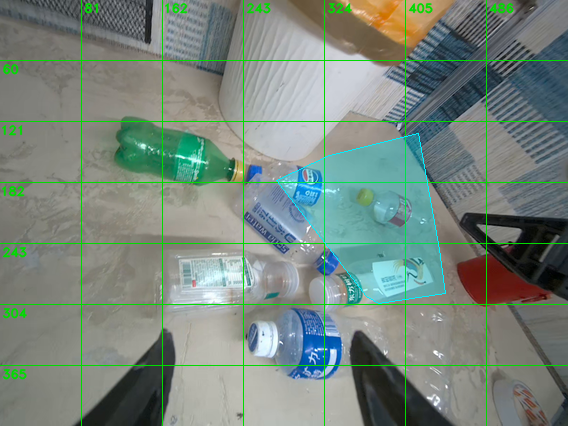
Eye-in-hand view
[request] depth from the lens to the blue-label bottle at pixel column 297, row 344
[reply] 24.0 cm
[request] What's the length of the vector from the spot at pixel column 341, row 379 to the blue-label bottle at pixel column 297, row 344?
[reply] 11.5 cm
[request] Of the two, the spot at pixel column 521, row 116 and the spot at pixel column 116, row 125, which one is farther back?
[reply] The spot at pixel column 521, row 116
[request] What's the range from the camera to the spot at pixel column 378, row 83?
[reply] 67.6 cm
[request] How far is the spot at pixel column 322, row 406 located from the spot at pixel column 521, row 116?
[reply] 75.6 cm
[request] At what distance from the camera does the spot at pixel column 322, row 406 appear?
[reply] 28.3 cm
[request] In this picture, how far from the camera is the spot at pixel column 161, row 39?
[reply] 41.6 cm
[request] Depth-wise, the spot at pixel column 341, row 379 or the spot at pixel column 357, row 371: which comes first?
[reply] The spot at pixel column 357, row 371
